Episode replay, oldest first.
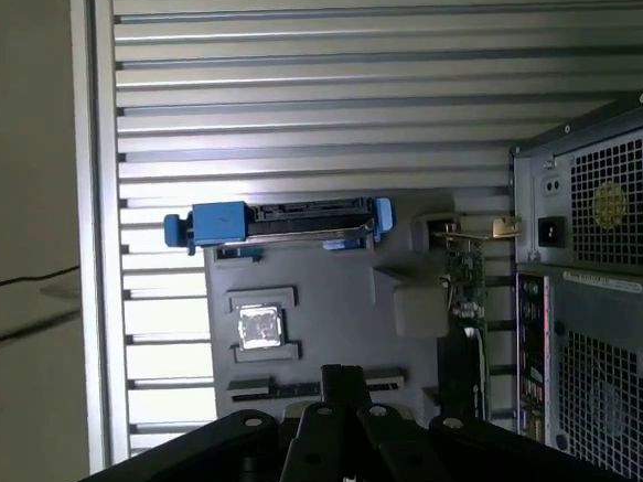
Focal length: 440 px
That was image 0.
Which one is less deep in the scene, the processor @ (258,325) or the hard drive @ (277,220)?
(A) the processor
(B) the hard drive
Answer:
(B) the hard drive
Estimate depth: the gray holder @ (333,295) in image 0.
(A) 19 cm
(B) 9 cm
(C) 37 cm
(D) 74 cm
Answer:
(C) 37 cm
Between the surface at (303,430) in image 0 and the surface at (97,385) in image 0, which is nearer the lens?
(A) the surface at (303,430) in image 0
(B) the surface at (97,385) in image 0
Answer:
(A) the surface at (303,430) in image 0
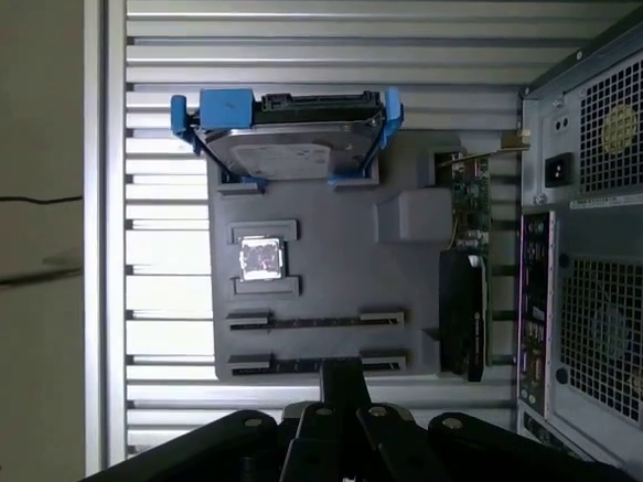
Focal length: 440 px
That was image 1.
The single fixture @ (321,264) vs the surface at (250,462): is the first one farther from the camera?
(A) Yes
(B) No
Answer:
(A) Yes
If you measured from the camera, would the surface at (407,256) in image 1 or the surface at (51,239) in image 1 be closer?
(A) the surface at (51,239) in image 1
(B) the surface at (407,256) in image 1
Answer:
(B) the surface at (407,256) in image 1
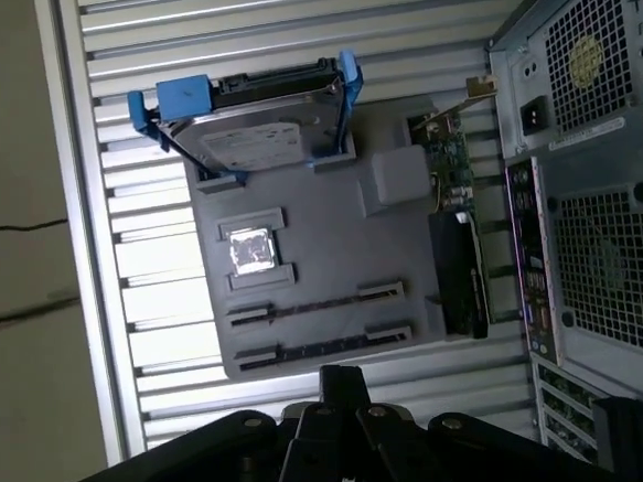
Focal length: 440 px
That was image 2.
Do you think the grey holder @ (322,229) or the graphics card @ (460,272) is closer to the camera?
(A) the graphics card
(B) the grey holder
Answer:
(A) the graphics card
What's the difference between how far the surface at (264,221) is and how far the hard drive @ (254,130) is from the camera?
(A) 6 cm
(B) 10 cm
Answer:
(B) 10 cm
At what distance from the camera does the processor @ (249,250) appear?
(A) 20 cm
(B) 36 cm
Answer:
(B) 36 cm
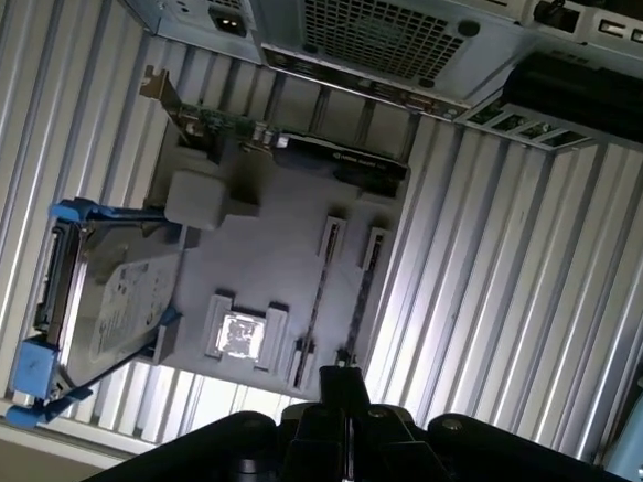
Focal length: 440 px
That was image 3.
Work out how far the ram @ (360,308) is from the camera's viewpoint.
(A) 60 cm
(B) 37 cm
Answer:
(B) 37 cm
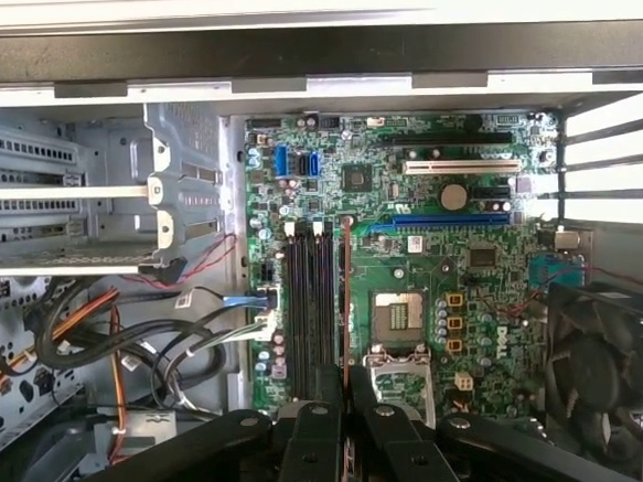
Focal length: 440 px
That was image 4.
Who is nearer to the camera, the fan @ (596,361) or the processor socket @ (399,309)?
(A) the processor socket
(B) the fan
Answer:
(B) the fan
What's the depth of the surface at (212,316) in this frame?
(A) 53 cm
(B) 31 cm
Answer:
(B) 31 cm
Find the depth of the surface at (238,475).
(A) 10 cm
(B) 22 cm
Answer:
(A) 10 cm
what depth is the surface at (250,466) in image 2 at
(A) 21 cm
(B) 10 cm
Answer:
(B) 10 cm
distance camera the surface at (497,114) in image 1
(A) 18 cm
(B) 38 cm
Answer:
(B) 38 cm
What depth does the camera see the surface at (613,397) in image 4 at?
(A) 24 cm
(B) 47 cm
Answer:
(A) 24 cm
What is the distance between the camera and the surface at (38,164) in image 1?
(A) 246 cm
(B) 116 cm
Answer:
(B) 116 cm
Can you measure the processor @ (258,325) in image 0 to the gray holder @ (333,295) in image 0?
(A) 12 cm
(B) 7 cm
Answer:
(B) 7 cm
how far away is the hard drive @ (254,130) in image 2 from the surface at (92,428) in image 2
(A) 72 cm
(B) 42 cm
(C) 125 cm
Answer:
(C) 125 cm
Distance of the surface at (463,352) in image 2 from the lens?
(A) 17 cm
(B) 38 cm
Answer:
(B) 38 cm
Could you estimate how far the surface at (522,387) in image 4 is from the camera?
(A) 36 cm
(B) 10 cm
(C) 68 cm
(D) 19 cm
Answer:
(A) 36 cm
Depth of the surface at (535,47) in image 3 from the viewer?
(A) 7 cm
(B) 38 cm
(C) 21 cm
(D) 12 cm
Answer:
(C) 21 cm
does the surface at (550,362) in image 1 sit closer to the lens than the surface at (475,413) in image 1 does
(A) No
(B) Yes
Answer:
(B) Yes
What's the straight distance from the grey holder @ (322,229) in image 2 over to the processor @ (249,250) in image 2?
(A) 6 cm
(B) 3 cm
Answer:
(A) 6 cm
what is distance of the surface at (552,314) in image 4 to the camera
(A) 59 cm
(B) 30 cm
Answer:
(B) 30 cm
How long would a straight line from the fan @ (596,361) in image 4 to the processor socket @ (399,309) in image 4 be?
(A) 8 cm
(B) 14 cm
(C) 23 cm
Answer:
(B) 14 cm
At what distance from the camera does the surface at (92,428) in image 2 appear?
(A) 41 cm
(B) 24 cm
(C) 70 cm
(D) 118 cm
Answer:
(D) 118 cm
